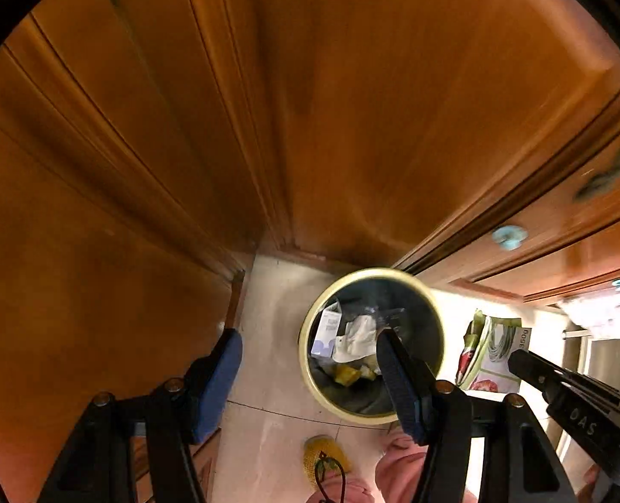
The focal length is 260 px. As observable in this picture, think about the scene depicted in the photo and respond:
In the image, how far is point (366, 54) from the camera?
11.4 cm

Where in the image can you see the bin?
[307,354]

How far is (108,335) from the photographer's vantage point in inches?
6.14

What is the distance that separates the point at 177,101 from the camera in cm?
16.9

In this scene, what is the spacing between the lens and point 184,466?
0.132ft

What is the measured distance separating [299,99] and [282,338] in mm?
498

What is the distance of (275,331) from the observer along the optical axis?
563 millimetres

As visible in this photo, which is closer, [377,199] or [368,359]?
[377,199]

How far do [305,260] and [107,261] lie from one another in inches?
18.03

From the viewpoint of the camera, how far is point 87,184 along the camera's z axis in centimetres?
11.6

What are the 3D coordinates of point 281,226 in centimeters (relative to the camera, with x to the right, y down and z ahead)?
(-4.7, -4.2, 43.9)

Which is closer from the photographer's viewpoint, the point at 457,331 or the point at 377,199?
the point at 377,199

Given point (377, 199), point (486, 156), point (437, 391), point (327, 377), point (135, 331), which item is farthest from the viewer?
point (327, 377)

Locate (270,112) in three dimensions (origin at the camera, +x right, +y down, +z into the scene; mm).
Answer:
(-30, -108, 183)

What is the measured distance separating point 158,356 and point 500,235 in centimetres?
38.6

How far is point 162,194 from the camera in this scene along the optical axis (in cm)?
20.7

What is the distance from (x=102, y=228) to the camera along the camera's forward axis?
141 millimetres

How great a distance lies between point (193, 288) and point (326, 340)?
0.788ft
